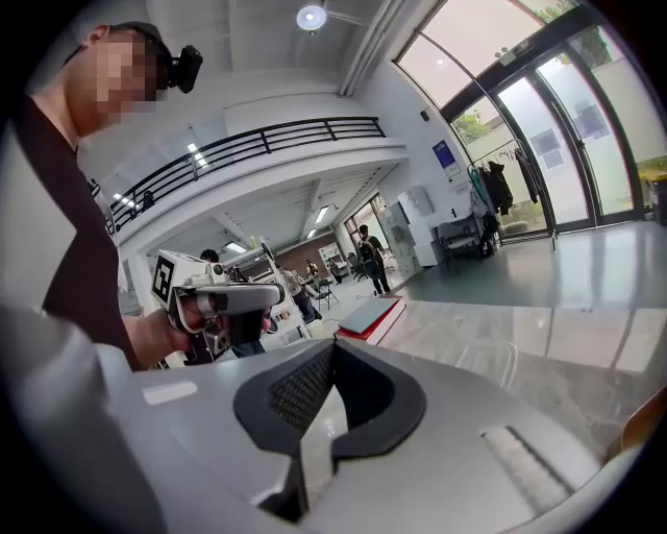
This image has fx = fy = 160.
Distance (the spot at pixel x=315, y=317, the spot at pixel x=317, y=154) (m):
2.8
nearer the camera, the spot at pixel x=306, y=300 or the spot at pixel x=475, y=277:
spot at pixel x=475, y=277
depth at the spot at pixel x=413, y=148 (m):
2.6
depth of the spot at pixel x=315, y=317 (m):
2.8
